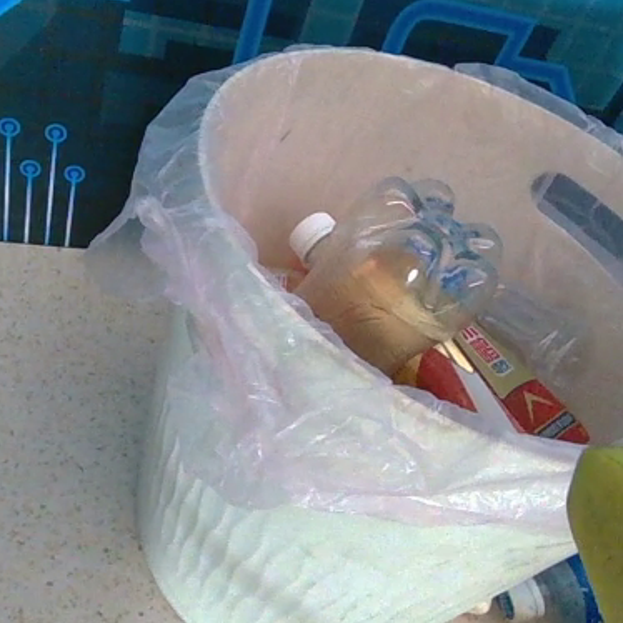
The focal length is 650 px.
Based on this wrist cam shot, is the red-label bottle located at (x=507, y=390) left of where the TCP is now? Return a boolean.
=> False
Looking at this frame, how far are the fingertips from the thin wrinkly bag liner located at (x=257, y=373) in mm?
=> Roughly 106 mm
What's the depth to the red-label bottle located at (x=507, y=390) in mm?
=> Roughly 301 mm
